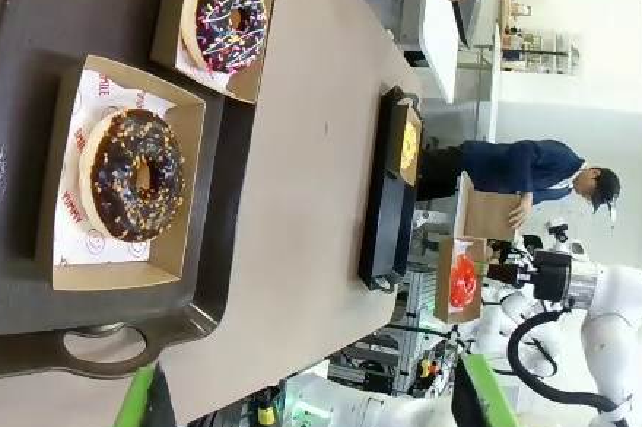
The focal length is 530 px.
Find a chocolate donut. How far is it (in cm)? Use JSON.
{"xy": [132, 158], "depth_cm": 33.3}
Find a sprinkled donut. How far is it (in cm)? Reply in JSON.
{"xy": [225, 24], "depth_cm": 41.6}
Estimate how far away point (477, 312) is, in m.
0.90
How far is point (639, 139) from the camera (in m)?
4.06
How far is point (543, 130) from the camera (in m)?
4.42
